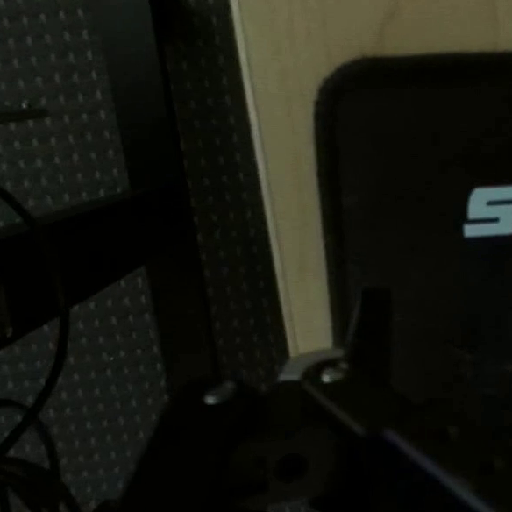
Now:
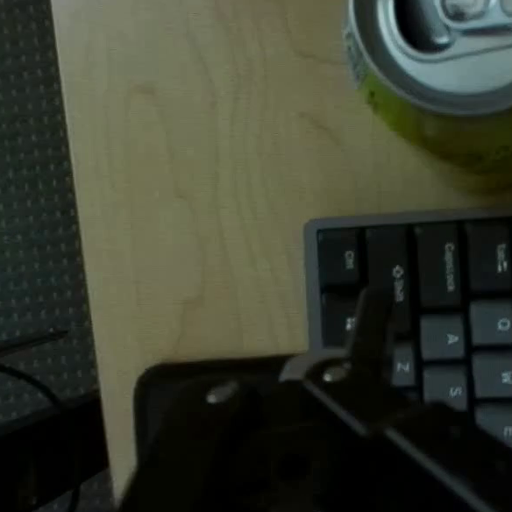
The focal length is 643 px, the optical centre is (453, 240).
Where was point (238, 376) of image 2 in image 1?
[495, 85]
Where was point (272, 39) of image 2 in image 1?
out of view
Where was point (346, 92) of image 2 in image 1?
out of view
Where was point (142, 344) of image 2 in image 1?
[323, 30]
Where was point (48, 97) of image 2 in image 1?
out of view
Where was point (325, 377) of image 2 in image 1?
on the gripper
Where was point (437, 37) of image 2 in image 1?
out of view
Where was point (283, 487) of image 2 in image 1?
on the gripper
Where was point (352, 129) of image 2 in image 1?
out of view
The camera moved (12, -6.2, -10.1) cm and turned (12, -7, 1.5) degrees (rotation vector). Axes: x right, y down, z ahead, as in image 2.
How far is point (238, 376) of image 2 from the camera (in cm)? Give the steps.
Same point in image 1: (495, 85)
Lens distortion: small
With the camera's turn undone = (495, 85) rotated by (-12, 7, -1.5) degrees = (571, 219)
Parallax in x = 571 − 238 = 333 px
Pixels from centre = 571 − 453 = 118 px
Depth = (focal length × move right − pixels from centre × move ahead) / parallax = (643 × 12 − 118 × (-10.1)) / 333 = (7716 − (-1191.8)) / 333 = 8907.8 / 333 = 26.8 cm
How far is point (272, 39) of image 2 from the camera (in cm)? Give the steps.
Same point in image 1: out of view, so can't triangulate
Estimated depth ≈ 26.9 cm
